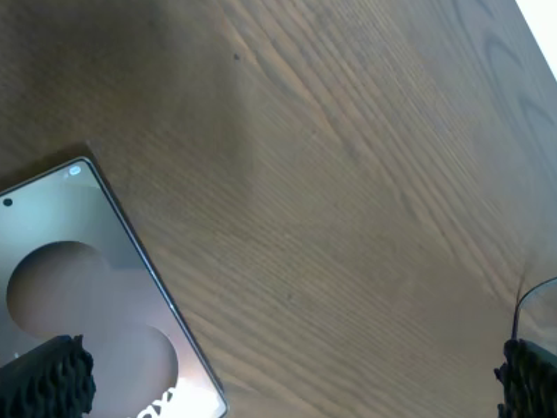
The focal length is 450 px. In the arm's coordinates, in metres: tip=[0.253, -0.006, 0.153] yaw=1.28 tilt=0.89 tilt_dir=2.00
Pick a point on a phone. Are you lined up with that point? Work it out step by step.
Phone: pixel (34, 266)
Spot straight below the gripper: (72, 295)
Error right in the image ≈ -0.018 m
Error up in the image ≈ 0.014 m
Image right, in the arm's axes = (cos(yaw), sin(yaw)) = (cos(1.28), sin(1.28)) = (0.287, 0.958)
Image up, in the arm's axes = (-sin(yaw), cos(yaw)) = (-0.958, 0.287)
Move = error right × image right + error up × image up = -0.018 × (0.287, 0.958) + 0.014 × (-0.958, 0.287) = (-0.019, -0.013) m
Goal = tip + move = (0.253, -0.006) + (-0.019, -0.013) = (0.234, -0.019) m
Length of the move = √((-0.019)² + (-0.013)²) = 0.023 m
Lined up (within 0.02 m)? 0.023 ≥ 0.02, so no
